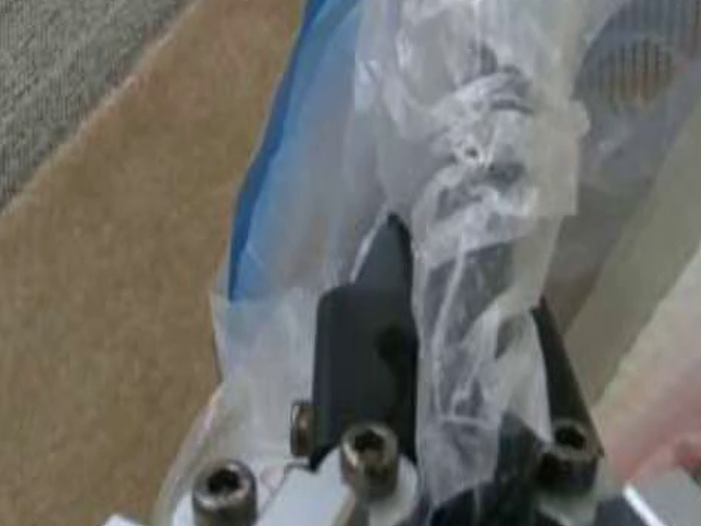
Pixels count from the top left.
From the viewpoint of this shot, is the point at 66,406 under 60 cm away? Yep.
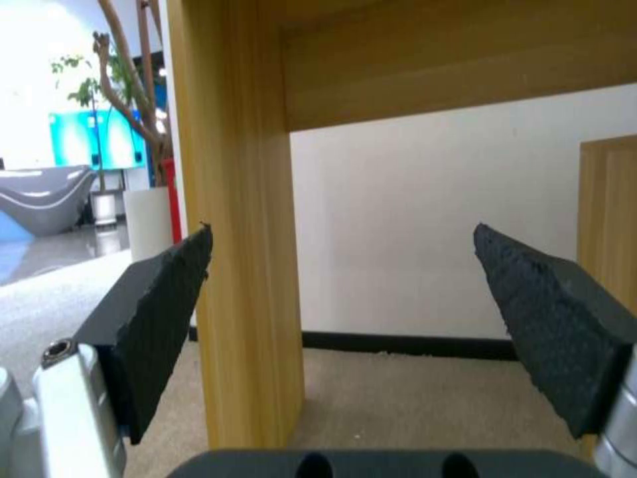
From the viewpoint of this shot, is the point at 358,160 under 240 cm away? Yep.
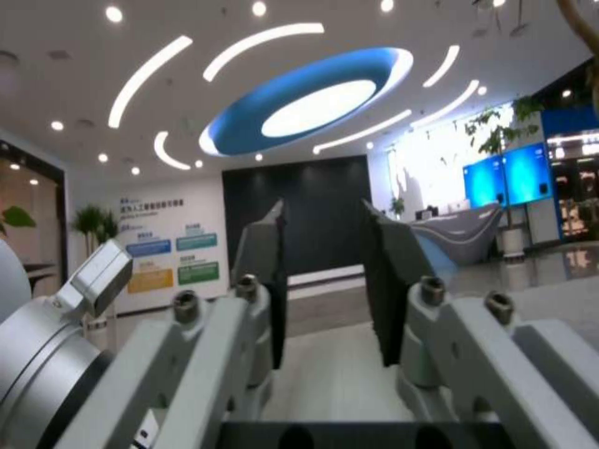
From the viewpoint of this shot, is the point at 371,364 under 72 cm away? Nope.
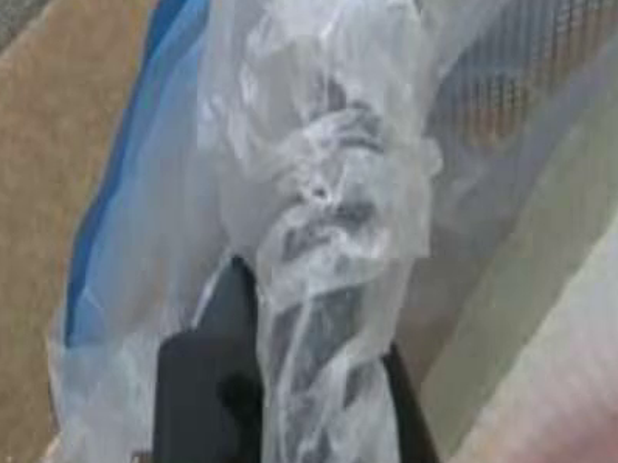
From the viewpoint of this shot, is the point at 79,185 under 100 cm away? Yep.
